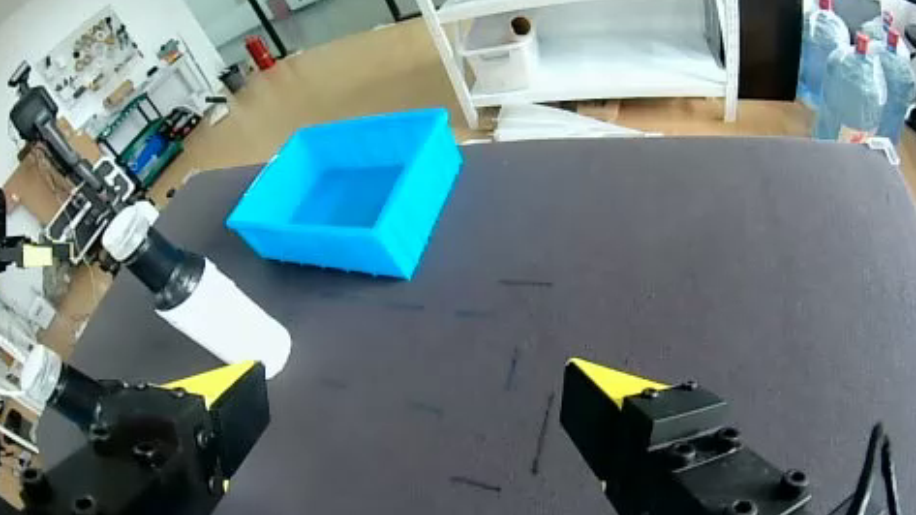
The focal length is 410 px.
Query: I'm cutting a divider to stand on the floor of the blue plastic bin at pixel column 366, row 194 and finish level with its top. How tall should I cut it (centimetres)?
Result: 6.8 cm.
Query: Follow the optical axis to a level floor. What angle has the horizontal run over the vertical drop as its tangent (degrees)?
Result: 42 degrees.
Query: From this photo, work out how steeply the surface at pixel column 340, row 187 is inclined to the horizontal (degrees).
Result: 3 degrees.
